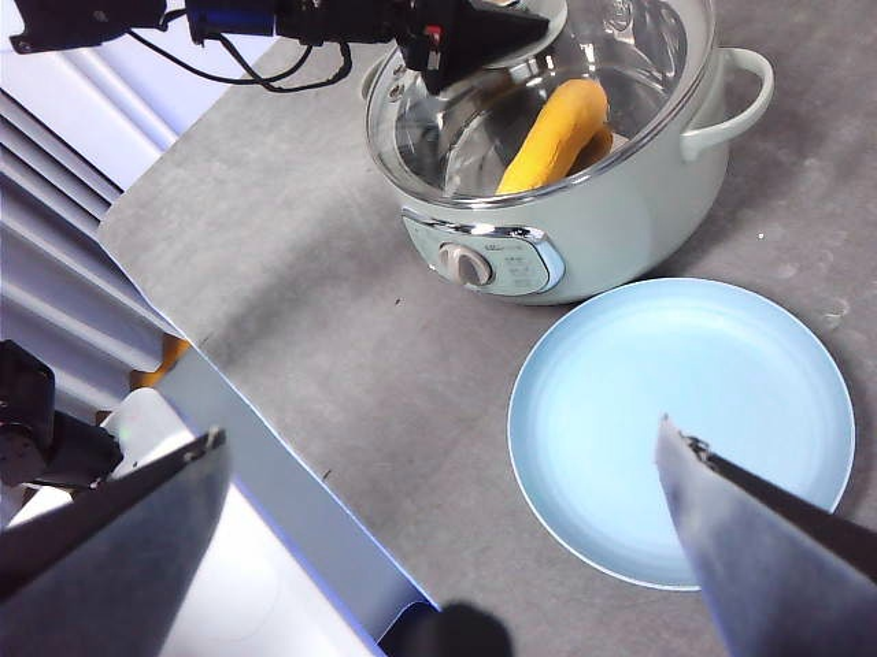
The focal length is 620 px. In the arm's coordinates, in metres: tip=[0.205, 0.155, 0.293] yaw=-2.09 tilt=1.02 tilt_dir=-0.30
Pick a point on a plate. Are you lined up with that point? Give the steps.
Plate: pixel (687, 409)
Where the gripper would land if it went straight down: (610, 642)
Offset right in the picture ≈ 0.070 m
Offset up in the picture ≈ 0.130 m
Picture right, in the arm's axes = (cos(yaw), sin(yaw)) = (cos(-2.09), sin(-2.09)) = (-0.496, -0.868)
Picture up, in the arm's axes = (-sin(yaw), cos(yaw)) = (0.868, -0.496)
Move = offset right * picture right + offset up * picture up = 0.070 * (-0.496, -0.868) + 0.130 * (0.868, -0.496) = (0.078, -0.125) m
Target = tip + move = (0.205, 0.155) + (0.078, -0.125) = (0.283, 0.030) m
Distance to move = sqrt(0.078^2 + (-0.125)^2) = 0.147 m
Lined up (within 0.02 m)? 0.147 >= 0.02, so no
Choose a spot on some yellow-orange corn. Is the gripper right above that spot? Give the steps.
Yellow-orange corn: pixel (555, 129)
Where the gripper would land if it went straight down: (610, 642)
Offset right in the picture ≈ 0.021 m (measured parallel to the ground, though from here the point appears left of the landing spot)
Offset up in the picture ≈ 0.323 m
Picture right, in the arm's axes = (cos(yaw), sin(yaw)) = (cos(-2.09), sin(-2.09)) = (-0.496, -0.868)
Picture up, in the arm's axes = (-sin(yaw), cos(yaw)) = (0.868, -0.496)
Move = offset right * picture right + offset up * picture up = 0.021 * (-0.496, -0.868) + 0.323 * (0.868, -0.496) = (0.270, -0.178) m
Target = tip + move = (0.205, 0.155) + (0.270, -0.178) = (0.475, -0.023) m
Distance to move = sqrt(0.270^2 + (-0.178)^2) = 0.323 m
Lined up (within 0.02 m)? 0.323 >= 0.02, so no
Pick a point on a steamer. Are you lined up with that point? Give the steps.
Steamer: pixel (618, 218)
Where the gripper would land if it went straight down: (610, 642)
Offset right in the picture ≈ 0.051 m
Offset up in the picture ≈ 0.221 m
Picture right, in the arm's axes = (cos(yaw), sin(yaw)) = (cos(-2.09), sin(-2.09)) = (-0.496, -0.868)
Picture up, in the arm's axes = (-sin(yaw), cos(yaw)) = (0.868, -0.496)
Move = offset right * picture right + offset up * picture up = 0.051 * (-0.496, -0.868) + 0.221 * (0.868, -0.496) = (0.167, -0.154) m
Target = tip + move = (0.205, 0.155) + (0.167, -0.154) = (0.372, 0.001) m
Distance to move = sqrt(0.167^2 + (-0.154)^2) = 0.227 m
Lined up (within 0.02 m)? 0.227 >= 0.02, so no
